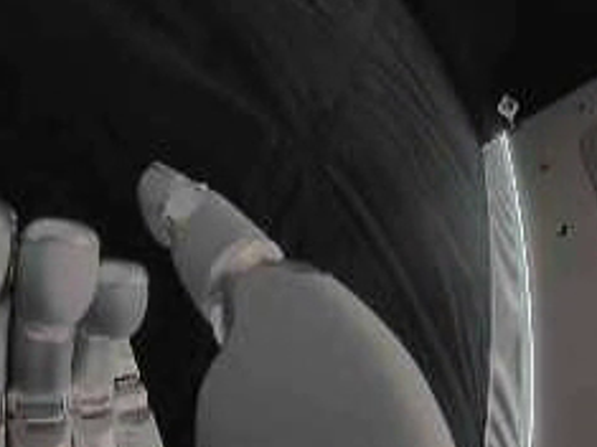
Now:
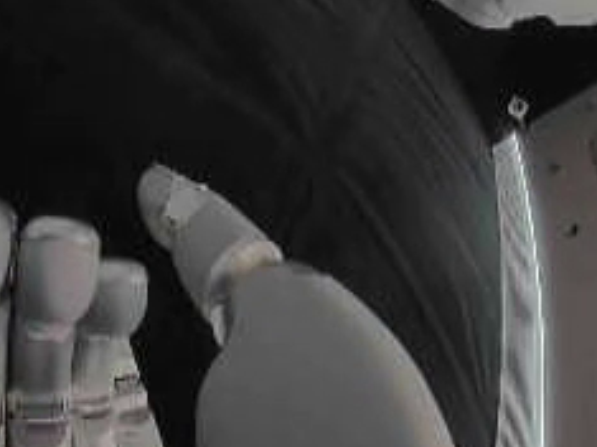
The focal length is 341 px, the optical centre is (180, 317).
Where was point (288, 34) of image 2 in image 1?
[279, 29]
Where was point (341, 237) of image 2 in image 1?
[332, 234]
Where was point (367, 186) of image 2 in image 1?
[357, 183]
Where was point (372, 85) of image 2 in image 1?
[363, 82]
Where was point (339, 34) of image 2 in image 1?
[330, 31]
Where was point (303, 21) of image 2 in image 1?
[294, 17]
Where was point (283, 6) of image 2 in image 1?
[274, 1]
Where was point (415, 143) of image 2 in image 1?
[406, 141]
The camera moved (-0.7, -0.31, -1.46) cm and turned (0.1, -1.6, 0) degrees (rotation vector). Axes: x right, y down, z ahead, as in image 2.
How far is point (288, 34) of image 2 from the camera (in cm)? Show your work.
Same point in image 1: (279, 29)
Lens distortion: too large to triangulate
Depth ≈ 94.1 cm
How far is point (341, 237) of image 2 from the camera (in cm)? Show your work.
Same point in image 1: (332, 234)
Lens distortion: too large to triangulate
Depth ≈ 90.8 cm
